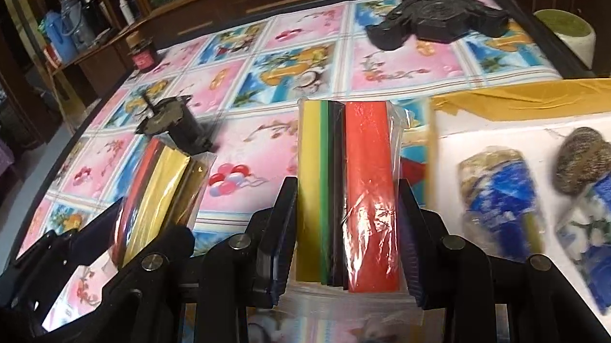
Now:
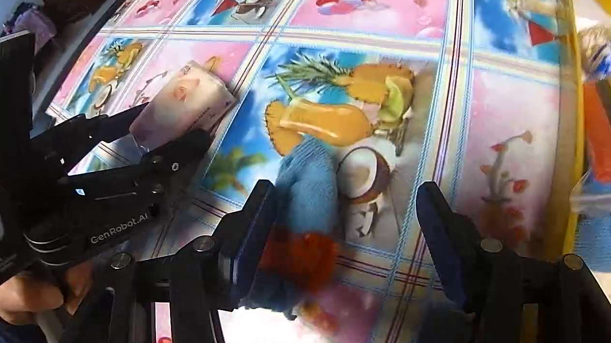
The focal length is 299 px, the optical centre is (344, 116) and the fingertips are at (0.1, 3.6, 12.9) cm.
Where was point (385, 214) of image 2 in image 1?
out of view
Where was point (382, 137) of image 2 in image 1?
[264, 314]
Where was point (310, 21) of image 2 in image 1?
[203, 204]
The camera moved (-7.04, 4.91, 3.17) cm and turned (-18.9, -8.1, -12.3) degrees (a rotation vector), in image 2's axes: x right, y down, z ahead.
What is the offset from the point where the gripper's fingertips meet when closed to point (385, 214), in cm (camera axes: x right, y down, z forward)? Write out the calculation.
Match in image 1: out of view, so can't triangulate
Estimated depth ≈ 14.6 cm
Right of the camera ≈ 2.1 cm
Down from the camera ≈ 5.1 cm
Offset = (right, down, depth) - fingertips = (2.1, 5.1, 14.6) - (0.1, 3.6, 12.9) = (2.0, 1.5, 1.7) cm
Between the fingers? maybe
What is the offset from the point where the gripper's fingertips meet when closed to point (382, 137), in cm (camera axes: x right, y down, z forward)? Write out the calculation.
Match in image 1: (264, 314)
Lens distortion: too large to triangulate
Estimated depth ≈ 17.0 cm
Right of the camera = (x - centre x) · depth / focal length = (382 - 344) · 17.0 / 299 = 2.2 cm
Down from the camera = (y - centre y) · depth / focal length = (137 - 116) · 17.0 / 299 = 1.2 cm
Offset = (right, down, depth) - fingertips = (2.2, 1.2, 17.0) - (0.1, 3.6, 12.9) = (2.1, -2.4, 4.1) cm
Between the fingers? no
